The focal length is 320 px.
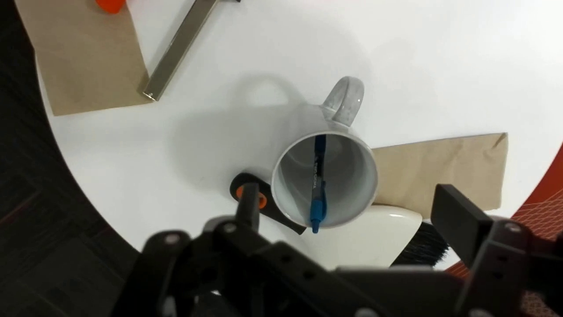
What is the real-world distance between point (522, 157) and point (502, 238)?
0.376 m

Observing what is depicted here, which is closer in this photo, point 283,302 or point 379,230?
point 283,302

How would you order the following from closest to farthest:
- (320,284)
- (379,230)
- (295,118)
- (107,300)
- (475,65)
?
(320,284) < (295,118) < (475,65) < (379,230) < (107,300)

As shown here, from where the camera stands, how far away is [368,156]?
0.884ft

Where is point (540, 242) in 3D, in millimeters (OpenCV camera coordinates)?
(91, 29, 114)

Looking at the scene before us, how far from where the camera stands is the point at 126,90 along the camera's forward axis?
1.118ft

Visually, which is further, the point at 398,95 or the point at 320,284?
the point at 398,95

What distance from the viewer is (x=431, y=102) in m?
0.374

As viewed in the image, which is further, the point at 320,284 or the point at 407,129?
the point at 407,129

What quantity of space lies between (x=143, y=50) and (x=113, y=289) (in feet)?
4.325

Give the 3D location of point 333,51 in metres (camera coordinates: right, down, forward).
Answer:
(0.053, -0.116, 0.345)

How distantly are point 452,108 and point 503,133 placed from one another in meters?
0.076

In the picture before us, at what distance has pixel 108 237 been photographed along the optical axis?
4.062ft

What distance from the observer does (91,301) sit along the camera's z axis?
1.346m

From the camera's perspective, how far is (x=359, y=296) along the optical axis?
0.244 feet

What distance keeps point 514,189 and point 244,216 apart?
17.09 inches

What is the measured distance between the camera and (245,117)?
0.364 meters

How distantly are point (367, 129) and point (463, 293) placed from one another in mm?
318

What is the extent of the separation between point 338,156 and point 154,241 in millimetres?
264

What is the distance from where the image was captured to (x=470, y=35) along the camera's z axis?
34.9cm

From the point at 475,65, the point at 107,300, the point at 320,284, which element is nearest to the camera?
the point at 320,284

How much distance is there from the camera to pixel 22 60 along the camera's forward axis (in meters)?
0.998

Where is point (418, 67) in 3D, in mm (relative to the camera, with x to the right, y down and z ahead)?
(148, -103, 358)
